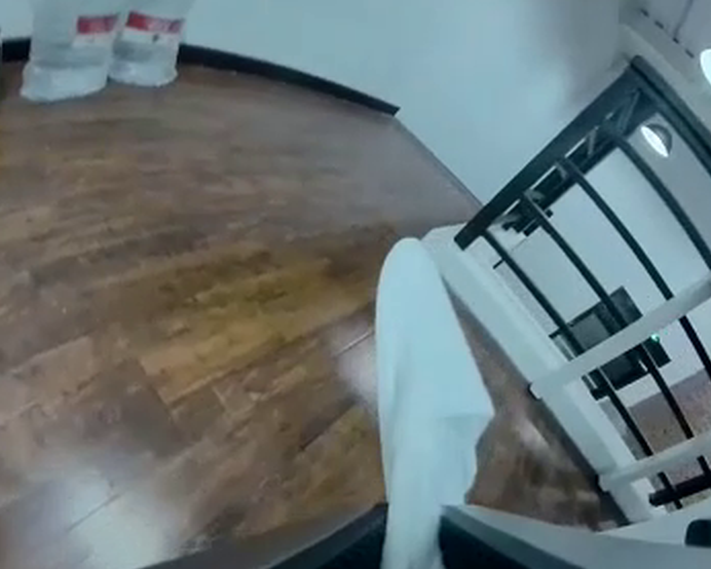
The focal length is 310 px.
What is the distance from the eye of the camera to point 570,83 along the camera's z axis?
12.252 feet

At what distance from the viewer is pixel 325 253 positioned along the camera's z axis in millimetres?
859

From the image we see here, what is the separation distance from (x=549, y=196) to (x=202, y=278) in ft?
6.295

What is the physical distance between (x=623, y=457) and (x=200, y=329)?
1586 mm

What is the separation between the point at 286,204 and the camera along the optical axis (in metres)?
0.917

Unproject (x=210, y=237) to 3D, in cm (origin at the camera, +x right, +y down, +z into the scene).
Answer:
(-32.1, -11.1, 68.6)

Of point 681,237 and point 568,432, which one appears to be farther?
point 681,237

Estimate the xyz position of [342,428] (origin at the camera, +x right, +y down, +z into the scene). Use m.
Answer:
(-0.030, 0.262, 0.531)

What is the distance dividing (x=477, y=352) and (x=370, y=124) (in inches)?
66.58

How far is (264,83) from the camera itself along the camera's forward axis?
1538 mm

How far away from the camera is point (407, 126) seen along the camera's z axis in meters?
2.650

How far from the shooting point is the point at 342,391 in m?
0.590

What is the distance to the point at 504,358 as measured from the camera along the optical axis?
1.011 m

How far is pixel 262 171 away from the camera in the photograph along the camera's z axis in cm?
96.3

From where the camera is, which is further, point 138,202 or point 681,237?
point 681,237

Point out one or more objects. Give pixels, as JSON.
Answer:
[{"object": "slipper", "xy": [424, 422]}]

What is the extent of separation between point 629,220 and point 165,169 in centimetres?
621.4

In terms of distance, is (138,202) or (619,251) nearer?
(138,202)
